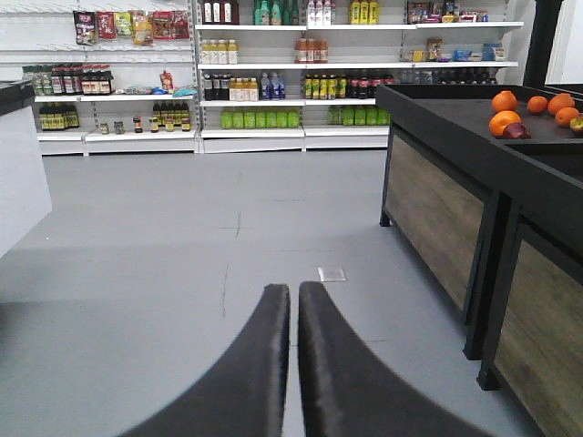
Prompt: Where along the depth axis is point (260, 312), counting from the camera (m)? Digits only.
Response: 0.10

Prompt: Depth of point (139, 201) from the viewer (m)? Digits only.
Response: 2.91

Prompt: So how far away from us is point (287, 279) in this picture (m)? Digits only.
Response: 2.01

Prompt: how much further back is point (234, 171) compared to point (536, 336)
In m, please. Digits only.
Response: 2.39

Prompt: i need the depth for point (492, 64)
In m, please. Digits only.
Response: 3.96

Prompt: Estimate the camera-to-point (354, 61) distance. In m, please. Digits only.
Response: 4.19

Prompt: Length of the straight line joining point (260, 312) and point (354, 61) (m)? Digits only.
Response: 4.35

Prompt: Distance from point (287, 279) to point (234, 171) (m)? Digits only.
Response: 1.66

